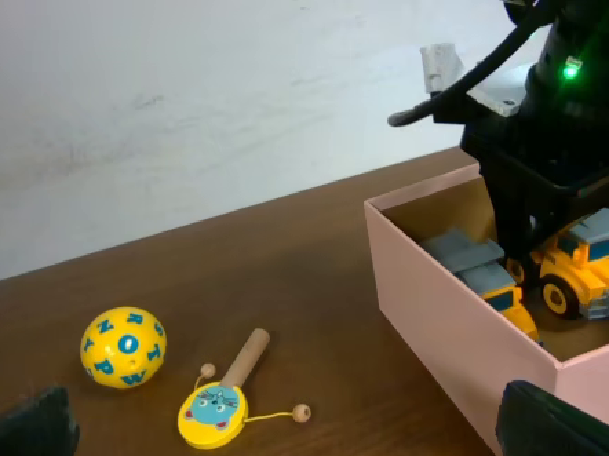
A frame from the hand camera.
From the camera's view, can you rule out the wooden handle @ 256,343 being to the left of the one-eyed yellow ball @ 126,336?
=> Yes
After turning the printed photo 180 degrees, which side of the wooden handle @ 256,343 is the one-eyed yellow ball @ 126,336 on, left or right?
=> Right
